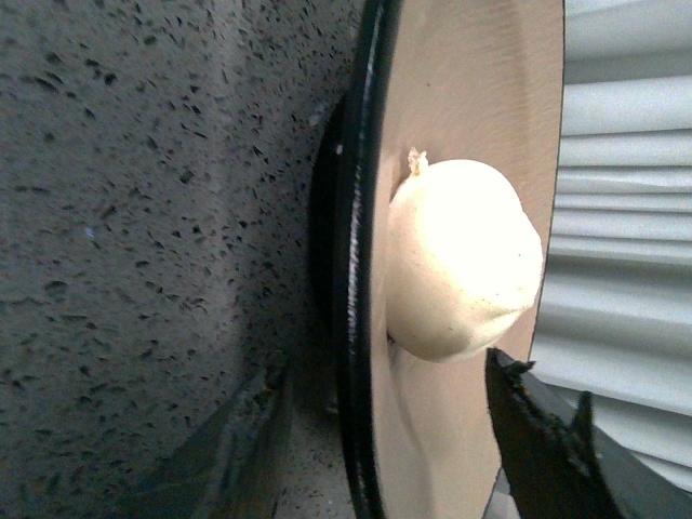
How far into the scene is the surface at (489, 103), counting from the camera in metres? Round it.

0.18

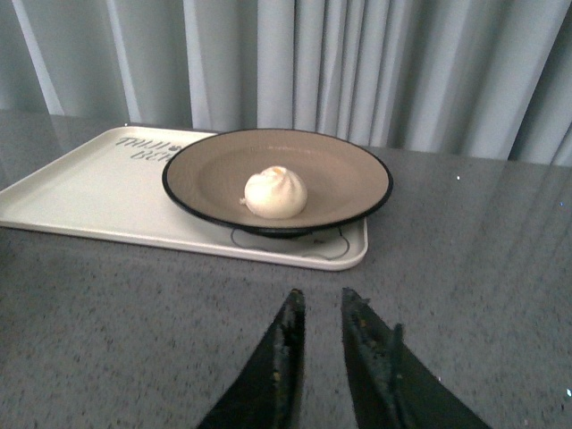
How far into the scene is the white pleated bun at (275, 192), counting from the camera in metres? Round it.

0.33

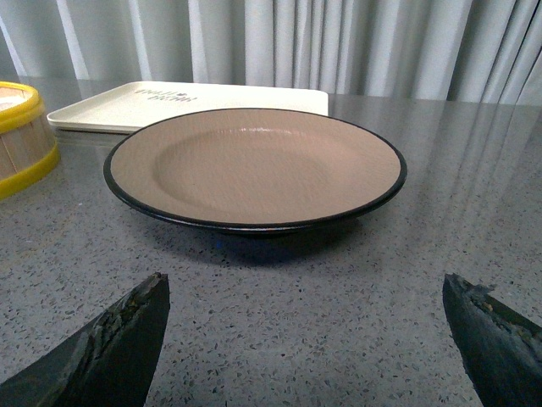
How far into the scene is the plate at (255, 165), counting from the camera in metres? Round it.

0.30

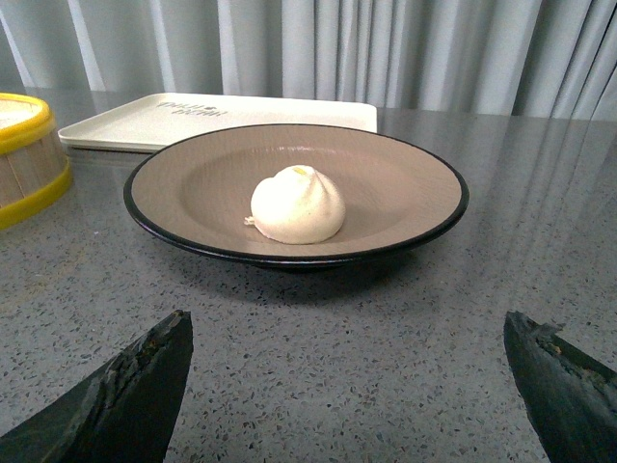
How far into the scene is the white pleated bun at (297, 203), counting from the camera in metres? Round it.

0.21

